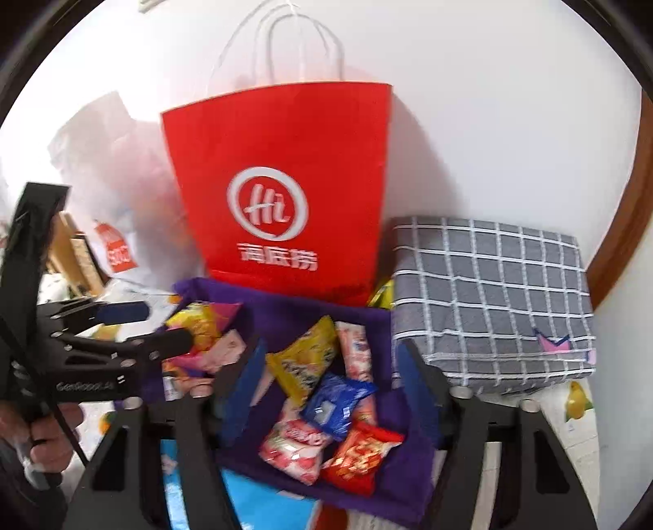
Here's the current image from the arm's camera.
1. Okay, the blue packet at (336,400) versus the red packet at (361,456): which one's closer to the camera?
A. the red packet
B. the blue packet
A.
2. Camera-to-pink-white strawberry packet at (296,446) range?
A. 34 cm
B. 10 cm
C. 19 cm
C.
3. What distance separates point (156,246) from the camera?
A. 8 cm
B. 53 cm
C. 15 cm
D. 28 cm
D.
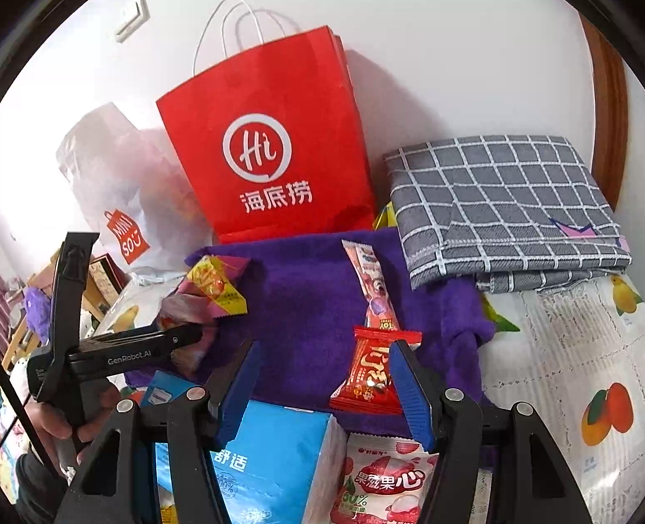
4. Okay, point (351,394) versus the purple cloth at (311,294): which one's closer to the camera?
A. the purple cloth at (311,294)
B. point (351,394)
B.
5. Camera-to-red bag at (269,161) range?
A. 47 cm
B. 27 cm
B.
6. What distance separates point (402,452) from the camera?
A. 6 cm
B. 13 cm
B.
